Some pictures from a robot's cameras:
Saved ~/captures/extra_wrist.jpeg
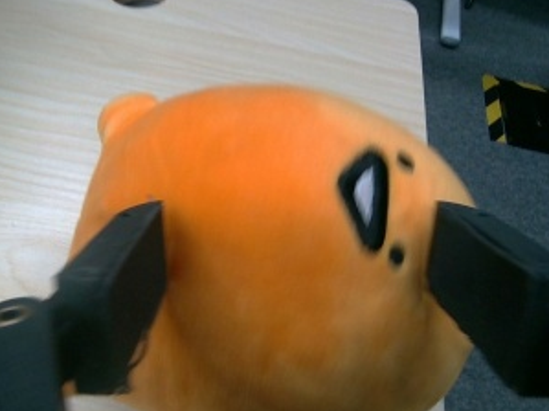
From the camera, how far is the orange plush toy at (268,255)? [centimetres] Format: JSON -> {"answer_cm": 8.7}
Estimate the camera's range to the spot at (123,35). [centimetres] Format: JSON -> {"answer_cm": 30.8}
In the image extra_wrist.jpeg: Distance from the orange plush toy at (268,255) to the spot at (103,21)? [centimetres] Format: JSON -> {"answer_cm": 31.3}
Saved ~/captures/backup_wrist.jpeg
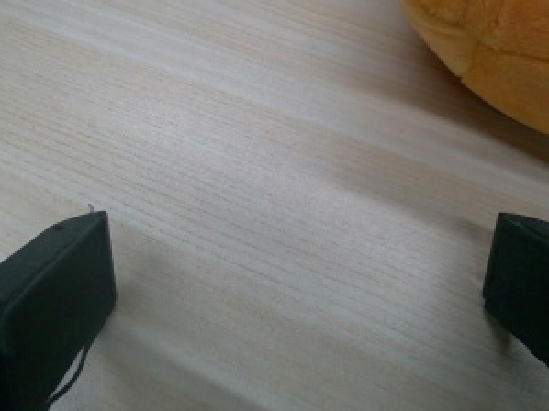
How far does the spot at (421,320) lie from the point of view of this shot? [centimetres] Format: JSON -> {"answer_cm": 9.9}
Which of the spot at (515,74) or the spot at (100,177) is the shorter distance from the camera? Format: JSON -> {"answer": "spot at (515,74)"}
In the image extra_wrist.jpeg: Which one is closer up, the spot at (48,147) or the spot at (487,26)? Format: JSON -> {"answer": "spot at (48,147)"}
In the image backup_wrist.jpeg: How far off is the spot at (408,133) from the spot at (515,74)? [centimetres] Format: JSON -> {"answer_cm": 3.5}
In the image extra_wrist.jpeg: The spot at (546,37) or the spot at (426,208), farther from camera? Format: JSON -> {"answer": "spot at (546,37)"}
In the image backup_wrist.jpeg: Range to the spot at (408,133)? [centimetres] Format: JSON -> {"answer_cm": 12.4}
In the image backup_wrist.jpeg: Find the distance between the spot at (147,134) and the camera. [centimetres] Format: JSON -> {"answer_cm": 12.1}
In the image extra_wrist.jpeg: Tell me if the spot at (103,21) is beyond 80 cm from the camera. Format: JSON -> {"answer": false}
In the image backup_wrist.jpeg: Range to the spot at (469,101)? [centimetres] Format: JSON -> {"answer_cm": 13.0}
